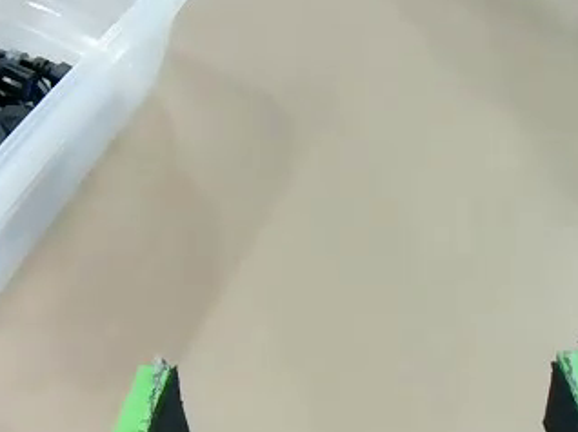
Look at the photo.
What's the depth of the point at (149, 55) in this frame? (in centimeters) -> 38.9 cm.
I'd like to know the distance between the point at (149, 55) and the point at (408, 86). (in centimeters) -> 20.2 cm.
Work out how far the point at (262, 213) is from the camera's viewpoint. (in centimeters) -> 40.4 cm.
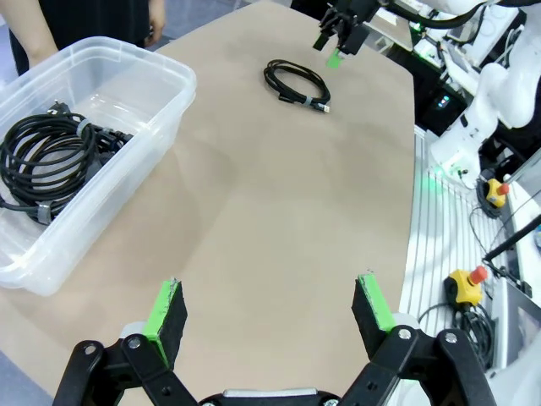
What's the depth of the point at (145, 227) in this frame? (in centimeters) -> 34.8 cm.
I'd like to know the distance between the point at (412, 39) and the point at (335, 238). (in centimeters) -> 222.5 cm.
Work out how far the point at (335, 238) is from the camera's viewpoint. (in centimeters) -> 43.1 cm.
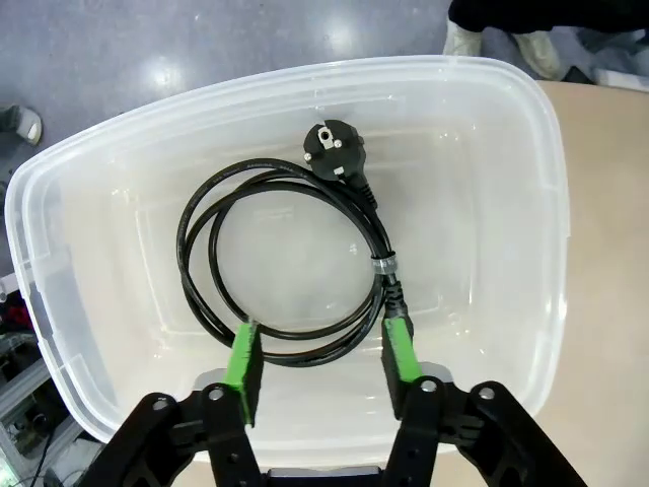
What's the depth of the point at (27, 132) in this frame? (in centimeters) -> 112.1 cm.
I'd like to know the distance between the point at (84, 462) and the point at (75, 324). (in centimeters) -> 162.4 cm.
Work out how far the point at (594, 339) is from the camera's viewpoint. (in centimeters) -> 28.1 cm.
